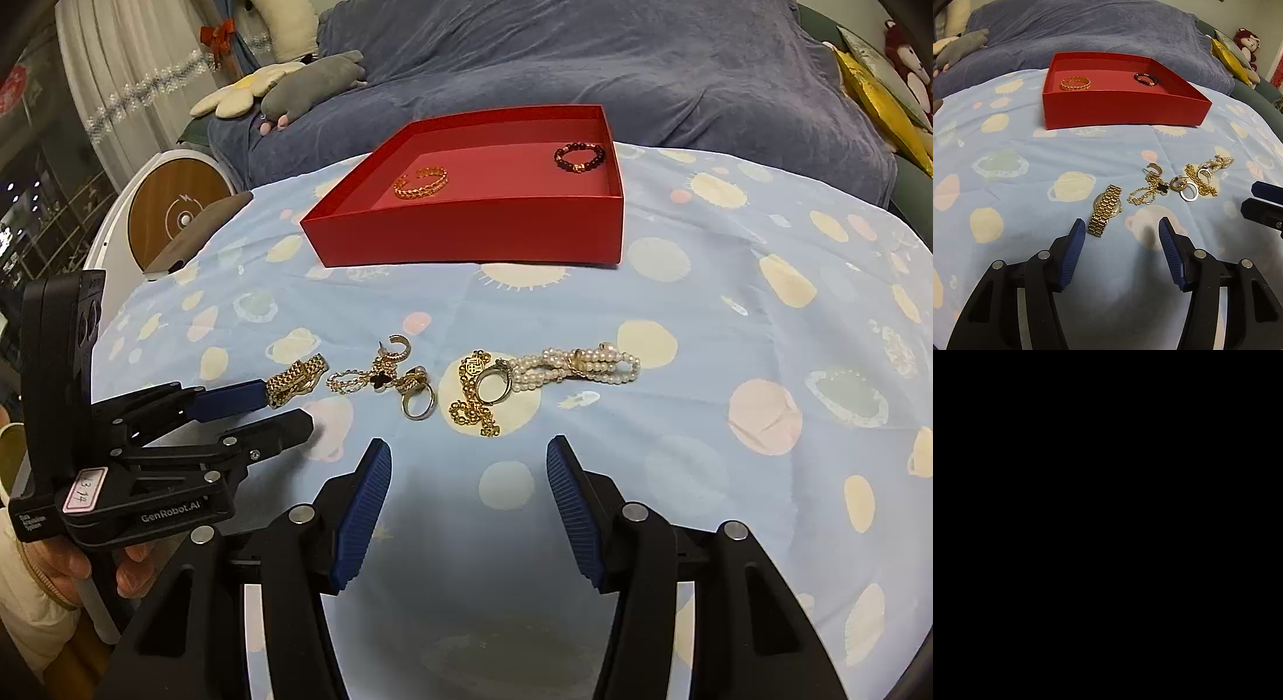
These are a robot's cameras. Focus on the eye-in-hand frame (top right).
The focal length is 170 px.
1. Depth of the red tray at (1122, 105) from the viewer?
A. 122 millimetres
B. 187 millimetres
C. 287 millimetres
B
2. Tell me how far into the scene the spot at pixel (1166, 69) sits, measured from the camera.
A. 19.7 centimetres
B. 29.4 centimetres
B
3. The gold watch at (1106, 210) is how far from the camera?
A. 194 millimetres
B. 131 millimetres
B
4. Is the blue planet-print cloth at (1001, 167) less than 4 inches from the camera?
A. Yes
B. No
B
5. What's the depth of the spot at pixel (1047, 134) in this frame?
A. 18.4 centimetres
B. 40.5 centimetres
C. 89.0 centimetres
A
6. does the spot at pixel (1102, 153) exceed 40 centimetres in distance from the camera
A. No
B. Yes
A
